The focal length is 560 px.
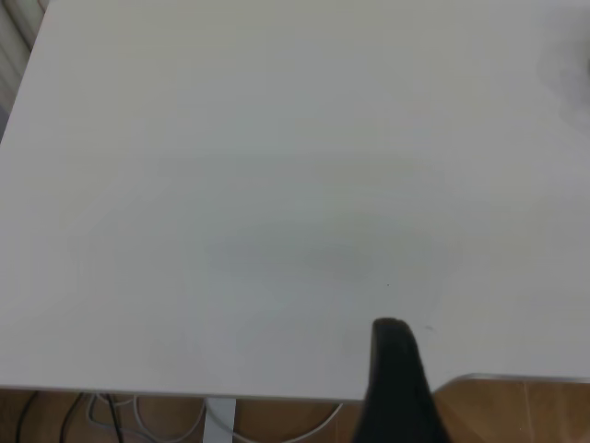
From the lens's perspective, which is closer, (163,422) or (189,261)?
(189,261)

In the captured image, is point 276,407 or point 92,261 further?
point 276,407

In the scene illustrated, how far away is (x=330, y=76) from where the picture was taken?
584 millimetres

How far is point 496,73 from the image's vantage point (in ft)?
1.904

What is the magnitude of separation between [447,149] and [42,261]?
1.258ft

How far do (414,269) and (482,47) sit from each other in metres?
0.265

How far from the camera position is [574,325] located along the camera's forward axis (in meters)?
0.464

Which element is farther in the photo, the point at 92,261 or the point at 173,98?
the point at 173,98

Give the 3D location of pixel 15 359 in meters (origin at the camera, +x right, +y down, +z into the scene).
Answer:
(-0.232, 0.107, 0.462)

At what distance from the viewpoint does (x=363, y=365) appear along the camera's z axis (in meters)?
0.104

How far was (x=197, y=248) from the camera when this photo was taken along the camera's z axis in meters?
0.502

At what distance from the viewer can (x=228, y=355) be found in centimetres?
46.0

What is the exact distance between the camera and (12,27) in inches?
24.82

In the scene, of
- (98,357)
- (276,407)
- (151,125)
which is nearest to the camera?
(98,357)

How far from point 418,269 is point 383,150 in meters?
0.125

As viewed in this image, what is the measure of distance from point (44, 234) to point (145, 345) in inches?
5.69

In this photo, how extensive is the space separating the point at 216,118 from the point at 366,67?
16.4 centimetres

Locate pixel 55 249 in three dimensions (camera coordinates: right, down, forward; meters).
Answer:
(-0.218, 0.019, 0.505)

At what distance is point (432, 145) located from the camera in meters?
0.545

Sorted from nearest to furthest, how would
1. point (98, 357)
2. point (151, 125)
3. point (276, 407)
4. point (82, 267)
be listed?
point (98, 357) < point (82, 267) < point (151, 125) < point (276, 407)

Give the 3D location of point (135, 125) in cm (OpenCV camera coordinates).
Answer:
(-16.4, -10.1, 56.2)

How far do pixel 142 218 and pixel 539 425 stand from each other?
1.004 metres

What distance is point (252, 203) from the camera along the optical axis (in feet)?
1.711
